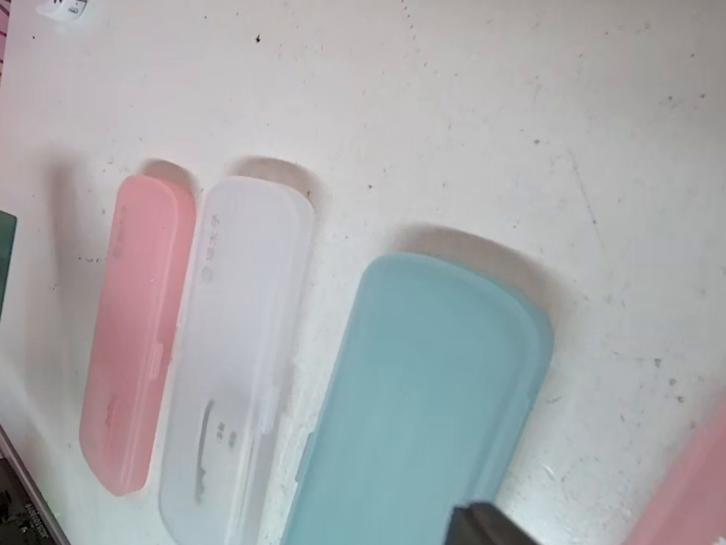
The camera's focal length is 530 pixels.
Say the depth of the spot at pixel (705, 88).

approximately 20.4cm

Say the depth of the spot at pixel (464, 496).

approximately 23.8cm

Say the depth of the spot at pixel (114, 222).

approximately 35.6cm

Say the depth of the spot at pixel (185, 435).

approximately 32.1cm

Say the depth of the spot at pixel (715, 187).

approximately 20.4cm

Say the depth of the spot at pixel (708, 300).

approximately 20.6cm

